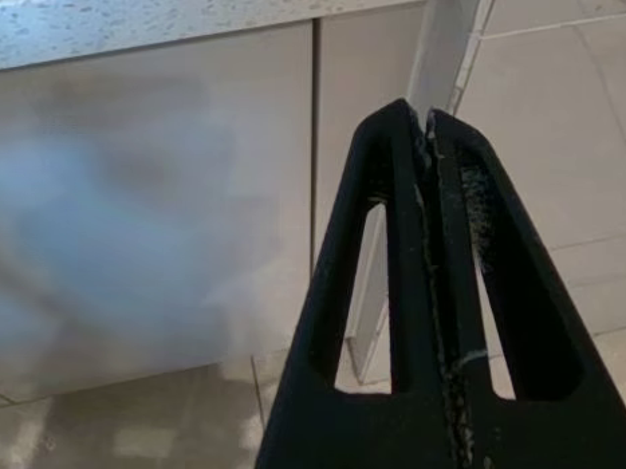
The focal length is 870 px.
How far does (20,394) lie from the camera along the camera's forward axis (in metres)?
1.014

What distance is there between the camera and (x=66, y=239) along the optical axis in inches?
22.33

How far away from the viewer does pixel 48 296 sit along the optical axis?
68.0 cm

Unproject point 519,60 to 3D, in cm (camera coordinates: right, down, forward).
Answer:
(9.4, -7.9, 38.7)

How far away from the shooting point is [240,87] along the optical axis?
0.417 meters

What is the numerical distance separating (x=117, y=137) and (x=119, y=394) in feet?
2.326

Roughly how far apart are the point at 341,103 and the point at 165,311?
1.288 feet

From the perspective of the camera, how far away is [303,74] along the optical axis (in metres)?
0.422

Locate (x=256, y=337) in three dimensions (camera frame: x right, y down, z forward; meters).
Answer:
(-0.060, 0.110, 0.964)

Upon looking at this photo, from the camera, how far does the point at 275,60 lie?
403mm

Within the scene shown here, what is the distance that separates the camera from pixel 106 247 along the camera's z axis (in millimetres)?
594

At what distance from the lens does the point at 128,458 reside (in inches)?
42.24

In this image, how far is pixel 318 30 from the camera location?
38.7cm

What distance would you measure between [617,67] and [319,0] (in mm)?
167

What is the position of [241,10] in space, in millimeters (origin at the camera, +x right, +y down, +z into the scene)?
(-27, -87, 331)

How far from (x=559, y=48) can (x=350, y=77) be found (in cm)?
10.5

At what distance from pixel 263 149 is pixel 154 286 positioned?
26.0 cm

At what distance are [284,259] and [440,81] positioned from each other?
0.321m
